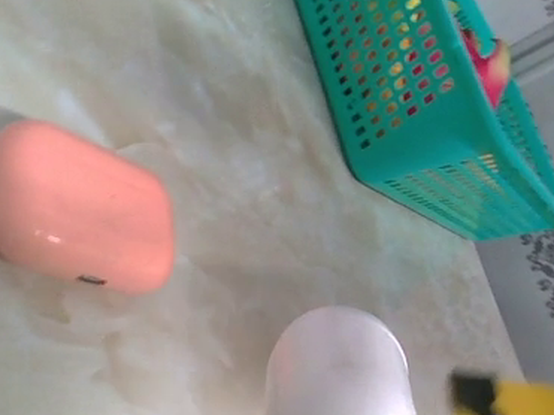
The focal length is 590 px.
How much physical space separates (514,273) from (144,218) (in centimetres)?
60.0

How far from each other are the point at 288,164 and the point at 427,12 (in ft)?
0.43

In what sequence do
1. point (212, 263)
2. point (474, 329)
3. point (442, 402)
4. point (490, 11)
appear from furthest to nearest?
point (490, 11), point (474, 329), point (442, 402), point (212, 263)

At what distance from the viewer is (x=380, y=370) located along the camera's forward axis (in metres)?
0.07

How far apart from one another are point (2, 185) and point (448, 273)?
1.367 feet

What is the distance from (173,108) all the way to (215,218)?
2.08 inches

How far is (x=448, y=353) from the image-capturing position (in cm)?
41.9

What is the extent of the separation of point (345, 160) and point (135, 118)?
0.20 meters

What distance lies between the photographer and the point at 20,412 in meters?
0.15

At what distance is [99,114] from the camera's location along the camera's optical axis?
8.89 inches

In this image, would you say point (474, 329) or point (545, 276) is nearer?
point (474, 329)

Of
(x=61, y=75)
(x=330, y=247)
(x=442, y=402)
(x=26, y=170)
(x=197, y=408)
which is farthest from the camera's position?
(x=442, y=402)

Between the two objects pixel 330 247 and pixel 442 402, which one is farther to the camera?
pixel 442 402

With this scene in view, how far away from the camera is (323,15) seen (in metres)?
0.44

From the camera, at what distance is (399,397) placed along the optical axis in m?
0.07

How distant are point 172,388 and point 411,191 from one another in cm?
28.5

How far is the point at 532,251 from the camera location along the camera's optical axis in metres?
0.68

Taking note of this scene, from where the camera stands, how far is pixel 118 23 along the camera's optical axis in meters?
0.26

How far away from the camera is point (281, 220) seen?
0.989ft

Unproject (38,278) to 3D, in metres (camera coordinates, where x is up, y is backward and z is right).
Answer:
(-0.020, -0.171, -0.067)

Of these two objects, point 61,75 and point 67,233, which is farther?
point 61,75

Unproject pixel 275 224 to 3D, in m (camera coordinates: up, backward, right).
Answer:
(-0.009, -0.294, 0.000)

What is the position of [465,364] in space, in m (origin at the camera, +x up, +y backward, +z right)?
(-0.122, -0.436, 0.146)
